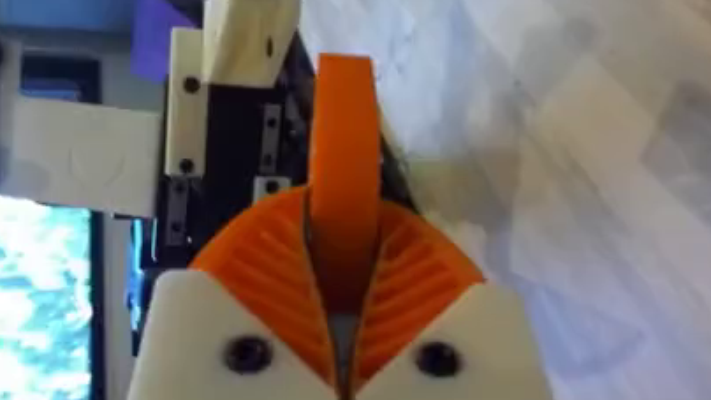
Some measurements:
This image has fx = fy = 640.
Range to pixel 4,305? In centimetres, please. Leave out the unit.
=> 259.4
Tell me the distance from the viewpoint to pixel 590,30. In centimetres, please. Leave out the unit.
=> 31.9
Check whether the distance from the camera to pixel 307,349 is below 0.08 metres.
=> no
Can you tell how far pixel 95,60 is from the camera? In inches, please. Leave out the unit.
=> 128.4
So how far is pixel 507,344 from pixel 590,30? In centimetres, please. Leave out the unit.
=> 24.3
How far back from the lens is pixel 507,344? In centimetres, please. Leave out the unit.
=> 12.1
